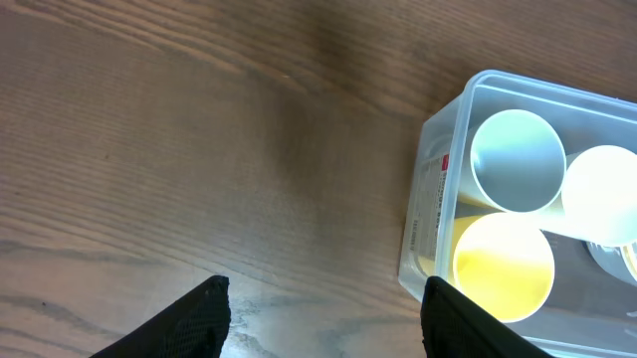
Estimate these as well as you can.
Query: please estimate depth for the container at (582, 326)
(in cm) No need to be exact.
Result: 32 centimeters
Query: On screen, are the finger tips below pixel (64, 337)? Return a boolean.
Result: false
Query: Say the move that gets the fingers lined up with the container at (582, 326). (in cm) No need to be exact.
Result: 26 centimeters right and 20 centimeters down
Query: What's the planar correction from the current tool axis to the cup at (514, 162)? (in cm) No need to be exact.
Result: 16 centimeters right and 3 centimeters down
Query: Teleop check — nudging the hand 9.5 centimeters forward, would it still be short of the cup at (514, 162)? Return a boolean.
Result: true
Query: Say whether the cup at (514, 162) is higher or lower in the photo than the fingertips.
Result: higher
